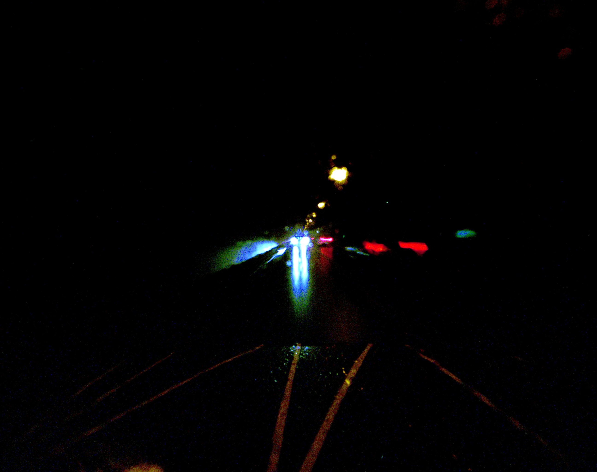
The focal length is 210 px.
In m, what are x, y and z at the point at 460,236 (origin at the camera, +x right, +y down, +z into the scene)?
(7.02, -0.07, 9.15)

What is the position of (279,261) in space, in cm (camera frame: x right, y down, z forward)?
(-135, 158, 1447)

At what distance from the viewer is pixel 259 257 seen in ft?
51.7

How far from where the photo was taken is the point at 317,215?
119ft

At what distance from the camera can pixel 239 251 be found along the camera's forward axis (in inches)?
454

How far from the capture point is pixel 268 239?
2198 cm

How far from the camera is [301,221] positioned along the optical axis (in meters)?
52.0

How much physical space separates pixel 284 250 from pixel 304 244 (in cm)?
1313

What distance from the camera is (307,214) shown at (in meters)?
34.7

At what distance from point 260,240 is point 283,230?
2431cm

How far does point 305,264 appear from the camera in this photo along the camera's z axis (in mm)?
12080

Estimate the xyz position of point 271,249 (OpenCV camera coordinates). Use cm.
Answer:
(-305, 123, 2285)

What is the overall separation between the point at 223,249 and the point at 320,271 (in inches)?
177

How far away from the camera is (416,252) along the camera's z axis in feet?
20.4

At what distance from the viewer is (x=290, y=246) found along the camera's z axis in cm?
3324
